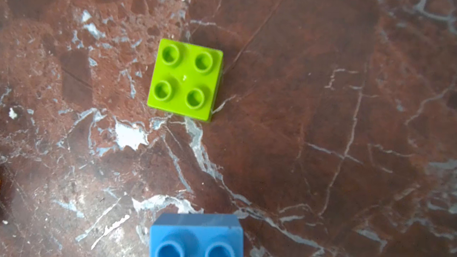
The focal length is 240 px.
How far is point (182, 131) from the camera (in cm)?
13.9
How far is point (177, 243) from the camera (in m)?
0.08
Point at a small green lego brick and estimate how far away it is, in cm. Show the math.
Pixel: (188, 65)
Endpoints: (153, 72), (217, 87)
Size in the image = sqrt((217 - 153)^2 + (87 - 72)^2) = 66 px
Real size ≈ 3.3 cm
Distance from the camera = focal length * real size / size in the image = 240 * 3.3 / 66 = 12.0 cm
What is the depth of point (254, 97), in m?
0.13
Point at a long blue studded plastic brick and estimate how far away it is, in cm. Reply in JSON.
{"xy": [195, 242], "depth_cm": 8.1}
